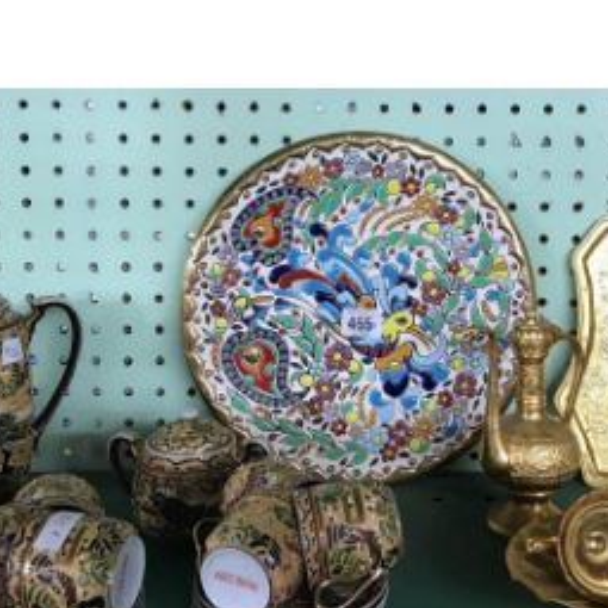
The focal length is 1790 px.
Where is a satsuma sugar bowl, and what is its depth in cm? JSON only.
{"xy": [175, 470], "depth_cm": 121.4}
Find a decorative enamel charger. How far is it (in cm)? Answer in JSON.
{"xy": [354, 304], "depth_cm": 131.6}
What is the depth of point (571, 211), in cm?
132.6
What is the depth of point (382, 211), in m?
1.309
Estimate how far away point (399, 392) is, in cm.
132.3
